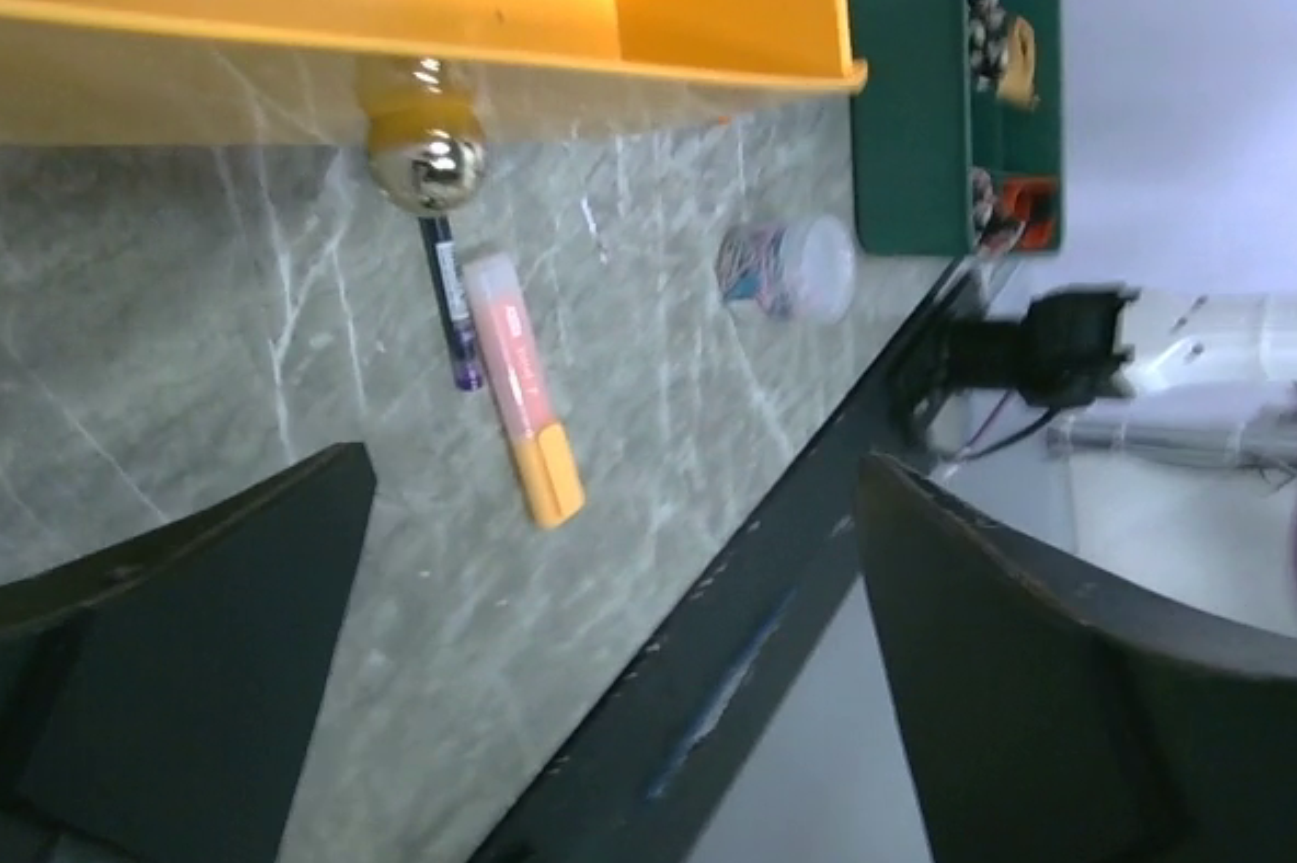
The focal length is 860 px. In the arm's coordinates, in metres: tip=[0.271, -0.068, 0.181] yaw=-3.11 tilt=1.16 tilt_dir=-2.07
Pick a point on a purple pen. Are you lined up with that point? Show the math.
Purple pen: pixel (461, 340)
Spot straight below the gripper: (199, 431)
Error right in the picture ≈ 0.094 m
Error up in the picture ≈ 0.033 m
Picture right, in the arm's axes = (cos(yaw), sin(yaw)) = (cos(-3.11), sin(-3.11)) = (-1.000, -0.032)
Picture up, in the arm's axes = (-sin(yaw), cos(yaw)) = (0.032, -1.000)
Move = error right × picture right + error up × picture up = 0.094 × (-1.000, -0.032) + 0.033 × (0.032, -1.000) = (-0.093, -0.036) m
Goal = tip + move = (0.271, -0.068) + (-0.093, -0.036) = (0.178, -0.104) m
Length of the move = √((-0.093)² + (-0.036)²) = 0.100 m
Lined up (within 0.02 m)? 0.100 ≥ 0.02, so no
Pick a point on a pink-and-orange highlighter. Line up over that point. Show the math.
Pink-and-orange highlighter: pixel (548, 472)
Spot straight below the gripper: (199, 431)
Error right in the picture ≈ 0.135 m
Error up in the picture ≈ -0.019 m
Picture right, in the arm's axes = (cos(yaw), sin(yaw)) = (cos(-3.11), sin(-3.11)) = (-1.000, -0.032)
Picture up, in the arm's axes = (-sin(yaw), cos(yaw)) = (0.032, -1.000)
Move = error right × picture right + error up × picture up = 0.135 × (-1.000, -0.032) + (-0.019) × (0.032, -1.000) = (-0.136, 0.015) m
Goal = tip + move = (0.271, -0.068) + (-0.136, 0.015) = (0.135, -0.053) m
Length of the move = √((-0.136)² + 0.015²) = 0.137 m
Lined up before the move (within 0.02 m)? 0.137 ≥ 0.02, so no
